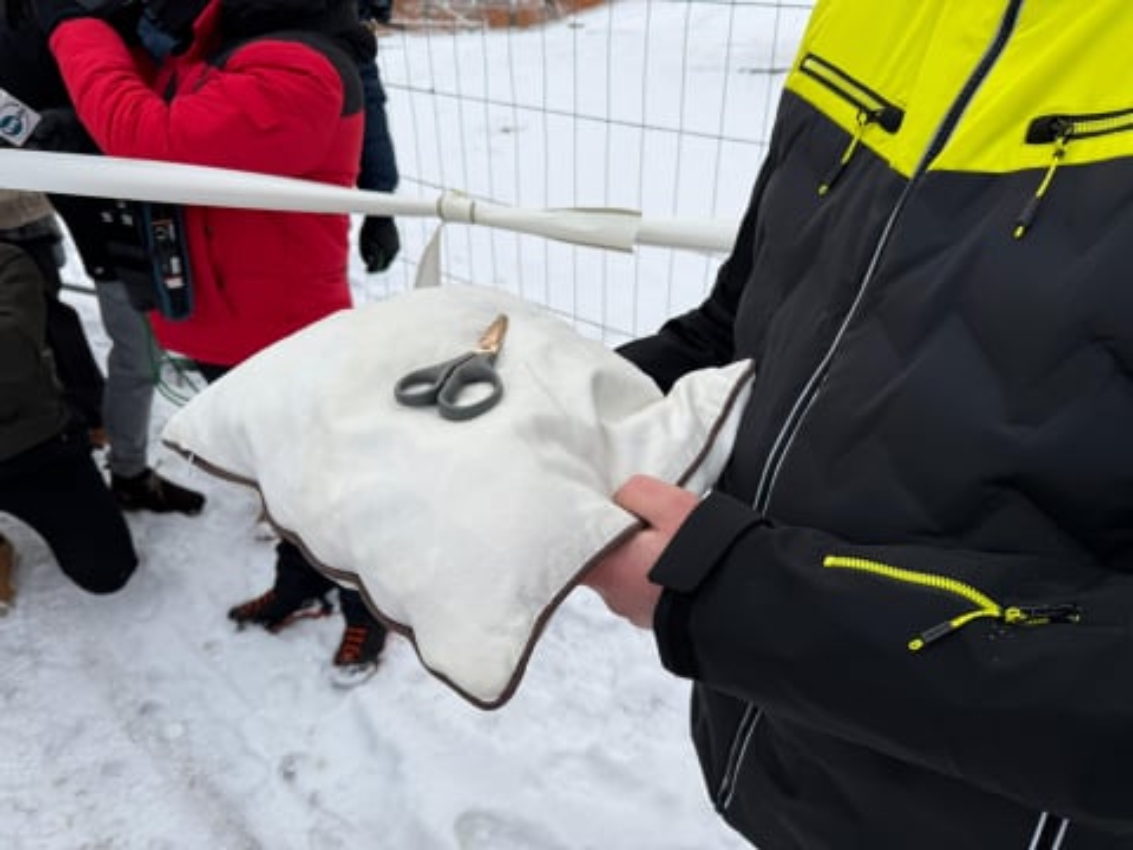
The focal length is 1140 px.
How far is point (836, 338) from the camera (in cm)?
88.9
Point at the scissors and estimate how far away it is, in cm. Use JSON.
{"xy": [459, 378], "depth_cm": 97.3}
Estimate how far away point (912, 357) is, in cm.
83.7
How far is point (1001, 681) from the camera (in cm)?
75.9
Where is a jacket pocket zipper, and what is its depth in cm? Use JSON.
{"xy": [966, 593], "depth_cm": 77.7}
